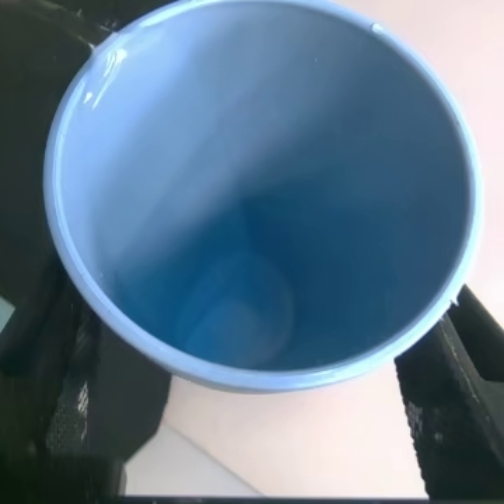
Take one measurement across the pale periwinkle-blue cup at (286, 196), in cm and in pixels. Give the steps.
Physical size ~ 7.5 cm
Edge pixels: (45, 196), (475, 196)
Size in the image = 475 - 45 = 430 px
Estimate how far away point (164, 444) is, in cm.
75.6
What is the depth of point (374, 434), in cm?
59.8
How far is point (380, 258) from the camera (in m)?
0.108
